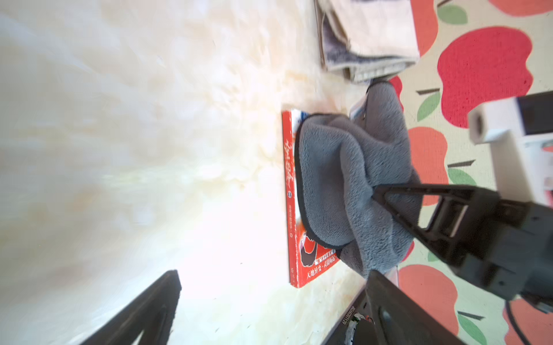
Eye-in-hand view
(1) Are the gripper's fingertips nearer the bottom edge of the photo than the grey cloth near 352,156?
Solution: yes
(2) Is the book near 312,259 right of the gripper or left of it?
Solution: right
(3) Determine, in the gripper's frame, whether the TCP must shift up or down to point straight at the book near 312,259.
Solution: down
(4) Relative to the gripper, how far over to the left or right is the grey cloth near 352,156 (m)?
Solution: right 0.082 m
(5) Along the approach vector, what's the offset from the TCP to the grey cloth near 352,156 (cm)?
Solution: 12.3 cm
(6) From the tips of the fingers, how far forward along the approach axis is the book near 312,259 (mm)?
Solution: 112 mm
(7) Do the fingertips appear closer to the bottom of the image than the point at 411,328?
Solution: no
